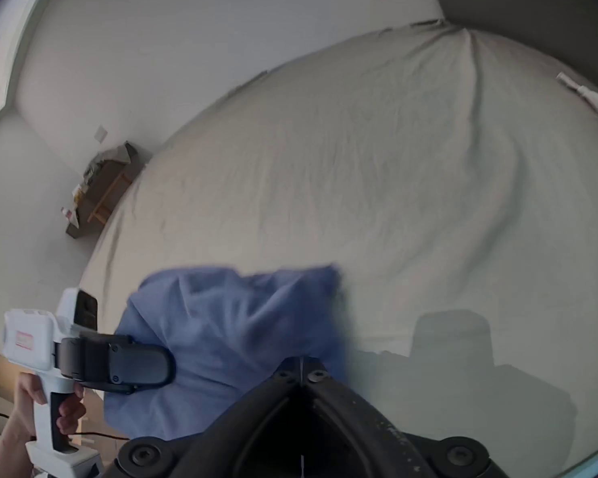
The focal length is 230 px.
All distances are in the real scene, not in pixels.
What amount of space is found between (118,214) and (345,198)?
1206 mm

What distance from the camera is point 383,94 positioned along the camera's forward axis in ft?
1.050

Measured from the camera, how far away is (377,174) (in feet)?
0.724

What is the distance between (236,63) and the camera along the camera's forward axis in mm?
1050

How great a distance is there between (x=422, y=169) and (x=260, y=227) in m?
0.184

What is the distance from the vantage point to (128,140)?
143.9 centimetres

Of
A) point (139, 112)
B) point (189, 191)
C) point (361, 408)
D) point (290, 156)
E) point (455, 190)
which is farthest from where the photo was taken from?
point (139, 112)

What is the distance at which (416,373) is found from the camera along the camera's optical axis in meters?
0.113

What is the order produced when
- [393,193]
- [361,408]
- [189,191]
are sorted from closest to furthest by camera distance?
[361,408] < [393,193] < [189,191]

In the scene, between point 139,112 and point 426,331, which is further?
point 139,112

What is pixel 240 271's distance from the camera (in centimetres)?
23.7

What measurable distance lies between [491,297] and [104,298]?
2.440 feet

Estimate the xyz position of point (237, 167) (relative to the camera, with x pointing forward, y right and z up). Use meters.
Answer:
(0.393, -0.111, 0.129)

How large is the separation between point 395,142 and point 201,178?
1.292ft

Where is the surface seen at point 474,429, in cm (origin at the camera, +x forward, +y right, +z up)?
(7.4, 10.3, -10.9)

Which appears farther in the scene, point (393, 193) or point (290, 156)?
point (290, 156)

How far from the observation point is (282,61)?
1040 millimetres

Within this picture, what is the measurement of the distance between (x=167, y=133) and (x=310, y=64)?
1.239 m

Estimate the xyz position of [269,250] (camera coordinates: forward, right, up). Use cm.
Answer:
(23.3, -3.1, -1.2)

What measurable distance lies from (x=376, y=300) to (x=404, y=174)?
0.129 meters

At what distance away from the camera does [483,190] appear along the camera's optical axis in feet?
0.501

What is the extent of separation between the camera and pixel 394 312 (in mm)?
142
